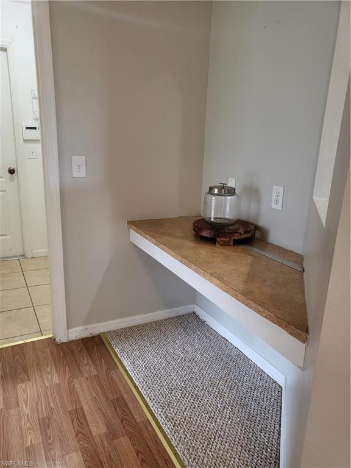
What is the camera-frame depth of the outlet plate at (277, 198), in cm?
181.9
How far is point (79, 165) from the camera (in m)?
2.026
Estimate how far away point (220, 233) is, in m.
1.942
